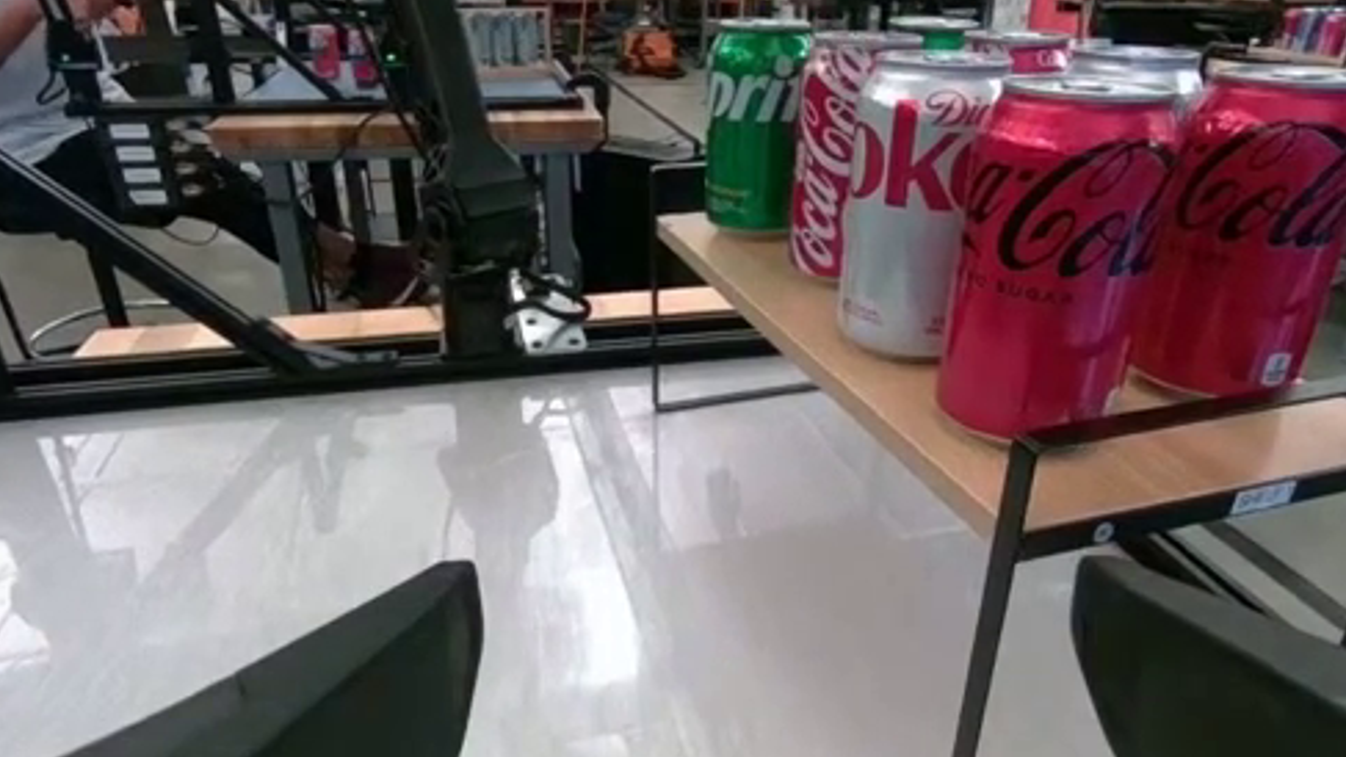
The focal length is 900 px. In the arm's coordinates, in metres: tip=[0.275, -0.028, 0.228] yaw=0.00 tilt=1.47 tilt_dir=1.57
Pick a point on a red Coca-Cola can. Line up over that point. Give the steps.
Red Coca-Cola can: pixel (1070, 156)
Where the gripper would land: below the picture
Offset right in the picture ≈ 0.104 m
Offset up in the picture ≈ 0.197 m
Picture right, in the arm's axes = (cos(yaw), sin(yaw)) = (cos(0.00), sin(0.00)) = (1.000, 0.000)
Picture up, in the arm's axes = (-sin(yaw), cos(yaw)) = (0.000, 1.000)
Move = offset right * picture right + offset up * picture up = 0.104 * (1.000, 0.000) + 0.197 * (0.000, 1.000) = (0.104, 0.197) m
New position = tip + move = (0.275, -0.028) + (0.104, 0.197) = (0.379, 0.169) m
Distance to move = sqrt(0.104^2 + 0.197^2) = 0.223 m
Lined up before the move (within 0.02 m)? 0.223 >= 0.02, so no
